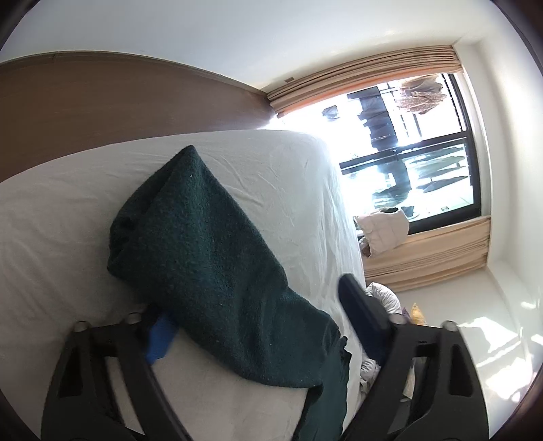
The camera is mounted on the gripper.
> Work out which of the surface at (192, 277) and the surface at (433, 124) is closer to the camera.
the surface at (192, 277)
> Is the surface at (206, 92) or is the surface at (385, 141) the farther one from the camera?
the surface at (385, 141)
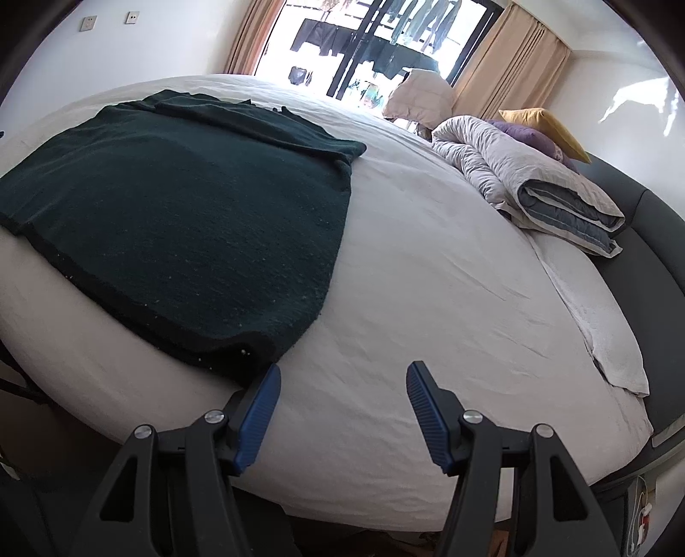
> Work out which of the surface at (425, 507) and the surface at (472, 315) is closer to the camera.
the surface at (425, 507)
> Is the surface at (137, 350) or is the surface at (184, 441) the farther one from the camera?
the surface at (137, 350)
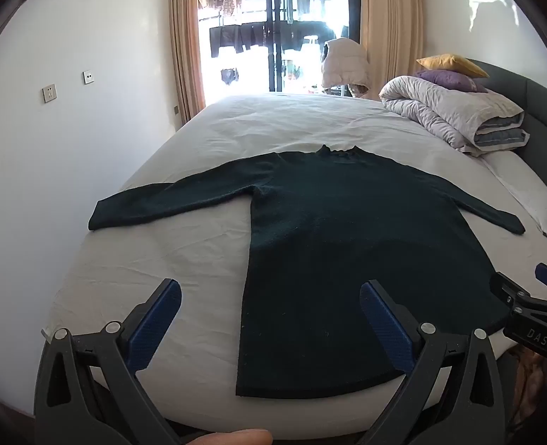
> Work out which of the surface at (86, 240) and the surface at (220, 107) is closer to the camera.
the surface at (86, 240)
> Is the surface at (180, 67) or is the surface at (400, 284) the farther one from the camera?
the surface at (180, 67)
